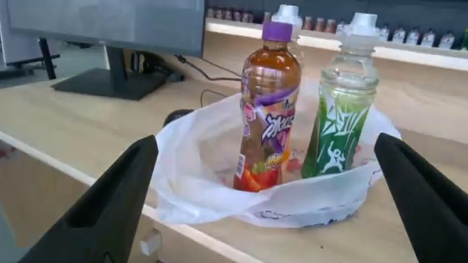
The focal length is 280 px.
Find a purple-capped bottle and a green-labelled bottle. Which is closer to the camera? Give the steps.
Purple-capped bottle: pixel (269, 103), depth ~ 28.7 cm
Green-labelled bottle: pixel (343, 113), depth ~ 32.4 cm
Comparison: 28.7 < 32.4
Answer: purple-capped bottle
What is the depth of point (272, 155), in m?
0.33
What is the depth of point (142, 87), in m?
0.72
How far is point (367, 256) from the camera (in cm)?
31.0
